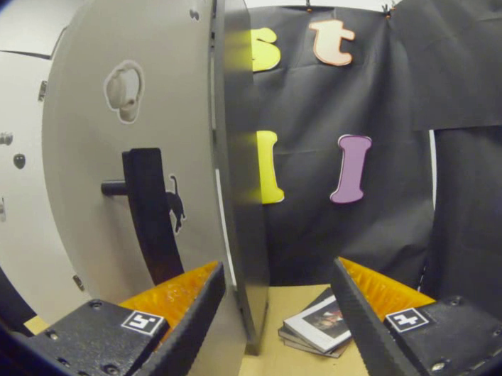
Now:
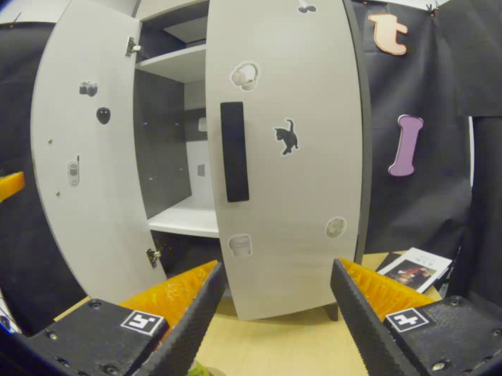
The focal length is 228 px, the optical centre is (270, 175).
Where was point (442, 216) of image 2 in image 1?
[400, 241]
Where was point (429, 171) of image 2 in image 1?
[383, 194]
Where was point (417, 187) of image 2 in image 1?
[369, 213]
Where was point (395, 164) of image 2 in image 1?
[338, 190]
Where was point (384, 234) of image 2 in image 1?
[332, 264]
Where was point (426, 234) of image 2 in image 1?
[382, 261]
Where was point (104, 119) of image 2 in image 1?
[20, 164]
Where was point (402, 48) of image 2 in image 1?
[347, 57]
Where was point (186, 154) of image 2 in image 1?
hidden
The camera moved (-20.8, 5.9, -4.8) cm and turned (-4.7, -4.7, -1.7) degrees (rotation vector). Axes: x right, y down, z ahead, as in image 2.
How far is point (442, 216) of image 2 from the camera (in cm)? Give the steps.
Match in image 1: (400, 241)
Lens distortion: too large to triangulate
Depth ≈ 84.1 cm
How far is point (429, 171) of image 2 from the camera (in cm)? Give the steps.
Match in image 1: (383, 194)
Lens distortion: too large to triangulate
Depth ≈ 84.2 cm
